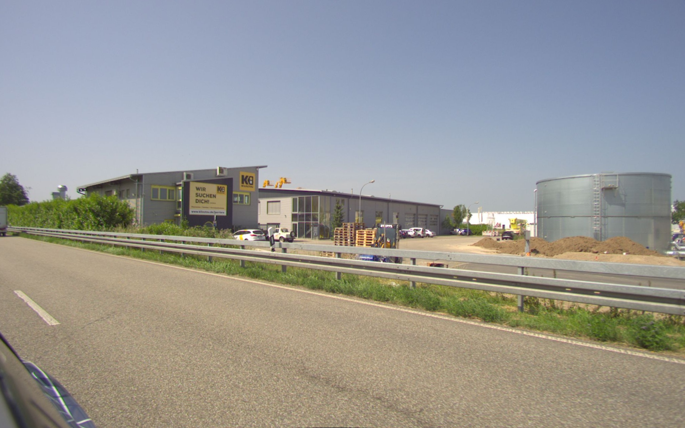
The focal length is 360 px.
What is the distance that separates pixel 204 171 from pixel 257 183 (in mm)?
6558

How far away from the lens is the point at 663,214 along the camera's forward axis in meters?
30.0

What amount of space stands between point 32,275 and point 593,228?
37323 mm

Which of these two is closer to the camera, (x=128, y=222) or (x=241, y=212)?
(x=128, y=222)

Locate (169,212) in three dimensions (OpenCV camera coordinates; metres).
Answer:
(-15.73, -0.05, 33.43)

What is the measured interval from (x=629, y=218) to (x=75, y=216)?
1769 inches

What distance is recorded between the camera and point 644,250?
2300cm

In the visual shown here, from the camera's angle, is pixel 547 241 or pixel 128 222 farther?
pixel 547 241

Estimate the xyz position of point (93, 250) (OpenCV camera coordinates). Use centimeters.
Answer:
(-1258, 187, 1834)

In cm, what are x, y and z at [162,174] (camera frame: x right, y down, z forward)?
(-1619, -346, 3296)

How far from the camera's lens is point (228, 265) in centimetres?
1115

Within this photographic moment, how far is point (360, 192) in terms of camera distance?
46922mm

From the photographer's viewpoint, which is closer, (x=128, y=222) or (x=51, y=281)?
(x=51, y=281)

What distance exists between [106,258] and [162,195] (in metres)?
20.2

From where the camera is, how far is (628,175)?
30038 mm

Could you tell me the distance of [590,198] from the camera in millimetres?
31192

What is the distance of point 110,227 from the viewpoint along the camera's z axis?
22124 millimetres

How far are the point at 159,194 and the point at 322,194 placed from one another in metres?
21.8

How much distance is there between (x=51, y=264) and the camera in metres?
12.5

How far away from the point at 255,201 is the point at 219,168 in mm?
5693

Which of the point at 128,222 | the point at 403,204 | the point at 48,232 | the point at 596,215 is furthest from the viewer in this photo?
the point at 403,204

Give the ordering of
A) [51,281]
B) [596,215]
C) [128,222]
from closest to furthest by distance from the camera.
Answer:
1. [51,281]
2. [128,222]
3. [596,215]

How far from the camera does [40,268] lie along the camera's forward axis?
37.4 feet
